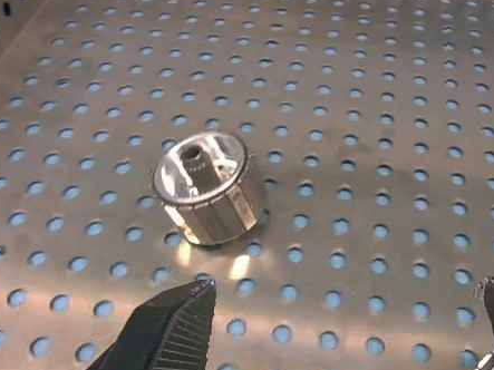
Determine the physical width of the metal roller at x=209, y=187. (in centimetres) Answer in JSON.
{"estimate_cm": 3.5}

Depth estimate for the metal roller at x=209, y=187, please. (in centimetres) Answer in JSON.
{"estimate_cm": 15.0}

